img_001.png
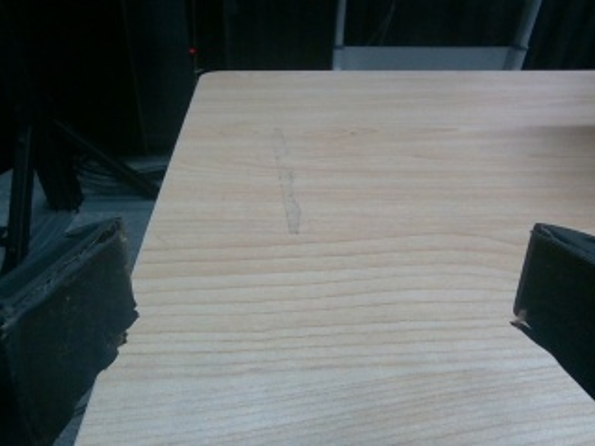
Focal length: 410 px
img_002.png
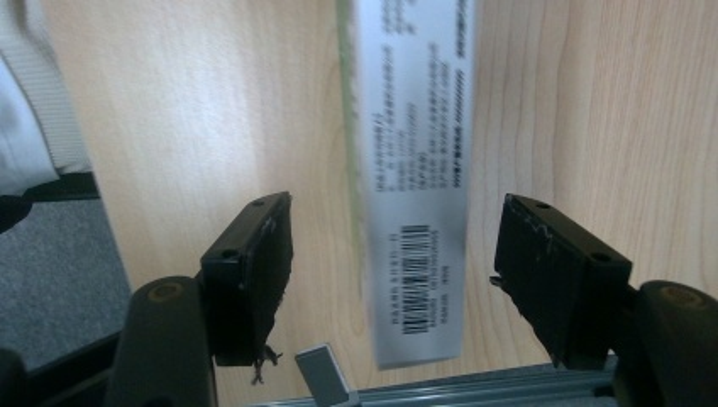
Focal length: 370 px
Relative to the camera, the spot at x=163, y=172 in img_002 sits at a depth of 18.4 cm.
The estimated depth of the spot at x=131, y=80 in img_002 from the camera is 16.9 cm.
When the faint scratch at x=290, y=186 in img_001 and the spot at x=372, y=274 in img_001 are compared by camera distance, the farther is the faint scratch at x=290, y=186 in img_001.
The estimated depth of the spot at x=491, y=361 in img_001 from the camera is 16.1 cm.
